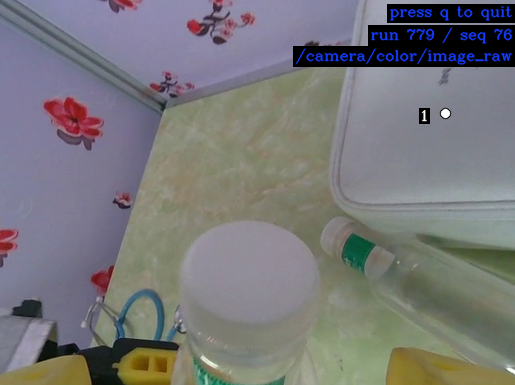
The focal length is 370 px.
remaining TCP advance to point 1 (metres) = 0.206
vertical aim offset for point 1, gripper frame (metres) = up: 0.036
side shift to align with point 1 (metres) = right: 0.154
